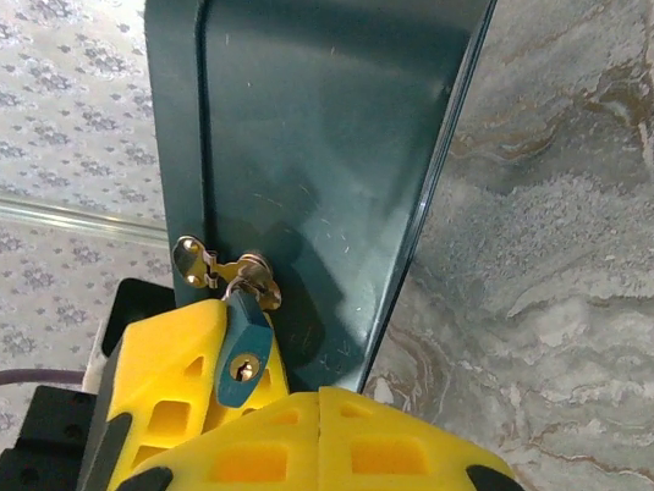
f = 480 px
the tiny teal padlock at (241, 351) compared to the brass hasp at (226, 269), nearer: tiny teal padlock
the spot at pixel (509, 376) depth (m): 0.204
sensor-to-spot at pixel (355, 31) distance (m): 0.100
far object the spot at pixel (594, 86) vs the spot at pixel (240, 325): spot at pixel (594, 86)
depth to the spot at pixel (554, 150) (m): 0.202
the spot at pixel (573, 446) observed depth (m): 0.172
camera range to the spot at pixel (582, 101) (m): 0.193
